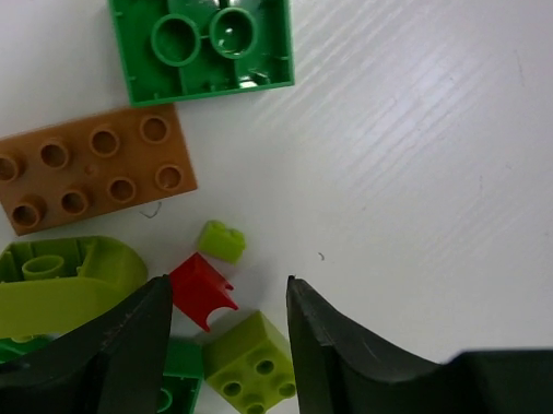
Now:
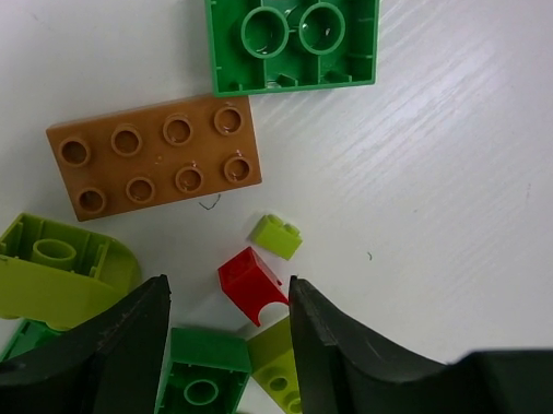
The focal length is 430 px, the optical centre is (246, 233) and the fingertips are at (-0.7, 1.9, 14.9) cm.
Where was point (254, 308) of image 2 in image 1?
[202, 314]
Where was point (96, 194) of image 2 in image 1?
[30, 209]
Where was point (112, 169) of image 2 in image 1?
[42, 184]
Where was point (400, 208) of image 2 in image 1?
[346, 207]
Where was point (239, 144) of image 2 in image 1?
[168, 152]
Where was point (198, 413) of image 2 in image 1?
out of view
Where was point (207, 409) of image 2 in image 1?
out of view
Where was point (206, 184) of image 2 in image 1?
[138, 193]
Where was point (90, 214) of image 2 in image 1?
[26, 229]
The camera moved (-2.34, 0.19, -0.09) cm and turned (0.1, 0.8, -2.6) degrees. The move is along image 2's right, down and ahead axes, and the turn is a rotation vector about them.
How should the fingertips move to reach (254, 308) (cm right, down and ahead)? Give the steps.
In image 1: (202, 314)
Lens distortion: small
With the camera's turn undone = (202, 314) rotated by (-0.1, -0.8, 2.6) degrees = (192, 313)
Disparity in x = 192 − 254 = -62 px
Pixels from centre = 192 − 246 = -54 px
Depth = (focal length × move right − pixels from centre × move ahead) / disparity = (430 × (-2.34) − (-54) × (-0.09)) / (-62) = (-1006.2 − 4.86) / (-62) = -1011.06 / (-62) = 16.3 cm
Right of the camera = (x − centre x) × depth / focal length = (254 − 246) × 16.3 / 430 = 0.3 cm
Down from the camera = (y − centre y) × depth / focal length = (308 − 233) × 16.3 / 430 = 2.8 cm
From the fingertips = (right, down, depth) − fingertips = (0.3, 2.8, 16.3) − (-0.7, 1.9, 14.9) = (1.0, 0.9, 1.4) cm
Between the fingers? maybe
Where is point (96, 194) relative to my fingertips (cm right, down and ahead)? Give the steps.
In image 1: (30, 209)
Lens distortion: small
With the camera's turn undone = (30, 209) rotated by (-0.1, -0.8, 2.6) degrees = (24, 200)
Disparity in x = 24 − 96 = -72 px
Pixels from centre = 24 − 246 = -222 px
Depth = (focal length × move right − pixels from centre × move ahead) / disparity = (430 × (-2.34) − (-222) × (-0.09)) / (-72) = (-1006.2 − 19.98) / (-72) = -1026.18 / (-72) = 14.3 cm
Right of the camera = (x − centre x) × depth / focal length = (96 − 246) × 14.3 / 430 = -5.0 cm
Down from the camera = (y − centre y) × depth / focal length = (194 − 233) × 14.3 / 430 = -1.3 cm
From the fingertips = (right, down, depth) − fingertips = (-5.0, -1.3, 14.3) − (-0.7, 1.9, 14.9) = (-4.3, -3.2, -0.6) cm
Between the fingers? no
